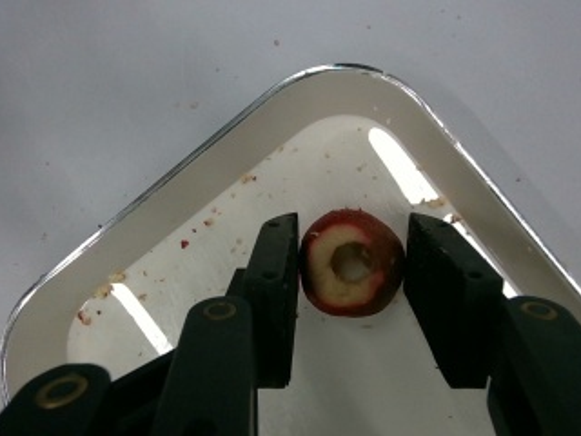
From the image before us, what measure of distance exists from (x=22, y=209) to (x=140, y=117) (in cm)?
5.6

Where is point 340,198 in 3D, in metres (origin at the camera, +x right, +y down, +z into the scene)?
(0.015, -0.006, 0.120)

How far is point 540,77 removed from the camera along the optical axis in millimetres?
111

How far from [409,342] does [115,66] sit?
13.7cm

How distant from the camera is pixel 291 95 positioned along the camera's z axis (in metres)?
0.112

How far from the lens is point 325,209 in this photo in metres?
0.121

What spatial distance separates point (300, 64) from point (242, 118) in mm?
32

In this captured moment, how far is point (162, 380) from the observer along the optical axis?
0.213 feet

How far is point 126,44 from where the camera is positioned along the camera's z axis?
0.474 ft

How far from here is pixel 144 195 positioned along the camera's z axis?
11.7 cm

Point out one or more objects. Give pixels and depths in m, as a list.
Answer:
- pale grey table [71,93]: 0.149 m
- shallow white rectangular metal tray [198,188]: 0.125 m

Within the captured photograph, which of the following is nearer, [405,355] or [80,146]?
[405,355]

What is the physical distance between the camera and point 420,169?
115 mm

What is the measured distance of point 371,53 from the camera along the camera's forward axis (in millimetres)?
123

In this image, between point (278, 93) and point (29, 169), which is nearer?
point (278, 93)

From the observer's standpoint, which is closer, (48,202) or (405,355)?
(405,355)

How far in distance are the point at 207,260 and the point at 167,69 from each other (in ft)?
0.223

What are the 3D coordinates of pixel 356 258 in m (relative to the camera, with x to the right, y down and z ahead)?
(0.014, 0.009, 0.084)
